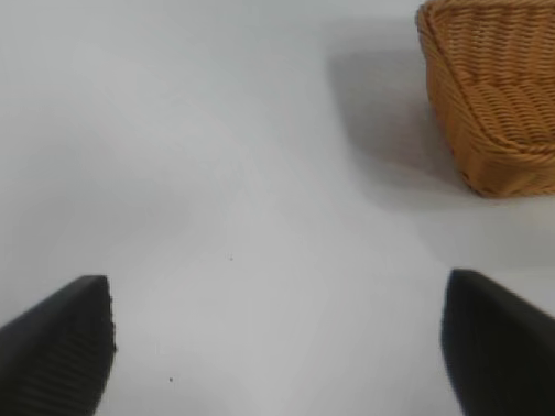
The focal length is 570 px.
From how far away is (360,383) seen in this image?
0.35m

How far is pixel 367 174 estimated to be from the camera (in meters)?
0.46

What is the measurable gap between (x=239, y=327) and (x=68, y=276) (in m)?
0.12

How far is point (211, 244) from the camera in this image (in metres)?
0.41

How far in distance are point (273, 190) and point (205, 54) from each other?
0.19 metres

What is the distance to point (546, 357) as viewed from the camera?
8.4cm

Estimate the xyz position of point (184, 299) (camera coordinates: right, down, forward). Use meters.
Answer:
(-0.062, 0.061, 0.380)

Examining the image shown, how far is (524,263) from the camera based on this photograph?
1.337 feet

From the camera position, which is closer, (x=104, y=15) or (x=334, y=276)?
(x=334, y=276)

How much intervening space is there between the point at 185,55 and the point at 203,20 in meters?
0.06

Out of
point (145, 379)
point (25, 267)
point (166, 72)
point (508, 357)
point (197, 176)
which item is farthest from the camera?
point (166, 72)

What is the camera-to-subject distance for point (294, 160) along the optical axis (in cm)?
47.1

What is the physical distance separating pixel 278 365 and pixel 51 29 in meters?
0.42

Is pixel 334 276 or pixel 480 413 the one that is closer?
pixel 480 413

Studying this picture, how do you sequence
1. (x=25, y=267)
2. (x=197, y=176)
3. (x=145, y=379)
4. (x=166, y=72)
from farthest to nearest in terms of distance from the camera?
(x=166, y=72)
(x=197, y=176)
(x=25, y=267)
(x=145, y=379)

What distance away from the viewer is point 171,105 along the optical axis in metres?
0.51

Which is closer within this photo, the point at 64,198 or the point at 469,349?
the point at 469,349

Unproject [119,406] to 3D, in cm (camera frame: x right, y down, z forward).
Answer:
(-9.1, 11.4, 33.3)

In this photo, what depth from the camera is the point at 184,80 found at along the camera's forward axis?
1.746ft

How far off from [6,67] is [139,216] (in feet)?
0.75

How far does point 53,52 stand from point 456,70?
0.38 meters

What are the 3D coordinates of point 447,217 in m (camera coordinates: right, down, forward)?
(0.130, 0.007, 0.434)

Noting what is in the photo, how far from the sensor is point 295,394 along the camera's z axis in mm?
341
